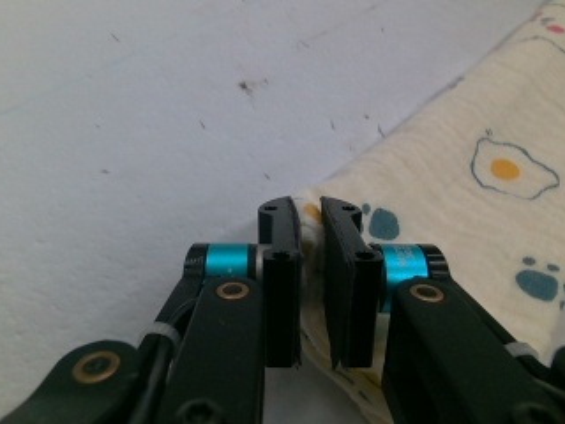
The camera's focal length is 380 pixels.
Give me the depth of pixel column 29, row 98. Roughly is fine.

Roughly 13cm

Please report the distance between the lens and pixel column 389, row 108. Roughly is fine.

Roughly 17cm

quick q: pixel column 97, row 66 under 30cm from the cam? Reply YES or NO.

YES

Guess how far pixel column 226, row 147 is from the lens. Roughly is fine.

Roughly 14cm

